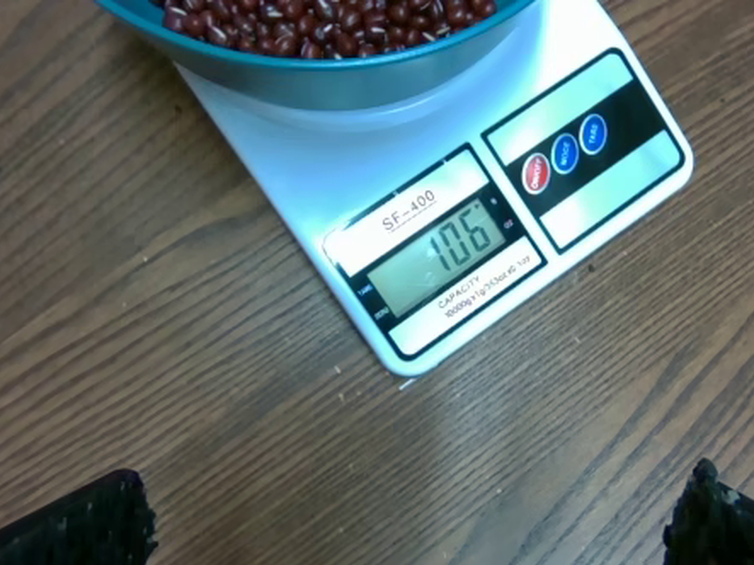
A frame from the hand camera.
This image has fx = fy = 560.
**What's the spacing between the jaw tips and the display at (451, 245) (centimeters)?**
12.8 cm

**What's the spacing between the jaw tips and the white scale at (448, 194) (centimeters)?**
13.8 cm

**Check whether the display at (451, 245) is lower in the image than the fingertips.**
no

